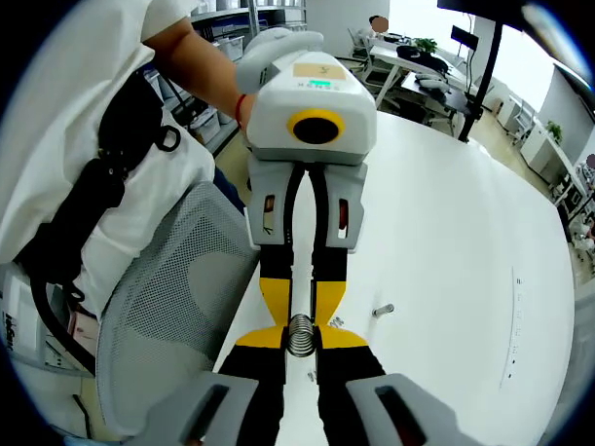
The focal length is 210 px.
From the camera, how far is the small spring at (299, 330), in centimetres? 10.5 centimetres
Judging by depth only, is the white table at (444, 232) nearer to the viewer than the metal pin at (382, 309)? No
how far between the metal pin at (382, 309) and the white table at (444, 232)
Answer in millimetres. 232 millimetres
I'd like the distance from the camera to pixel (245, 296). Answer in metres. 0.307 metres
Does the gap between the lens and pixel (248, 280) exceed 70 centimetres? No
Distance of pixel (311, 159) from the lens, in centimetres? 13.4 centimetres
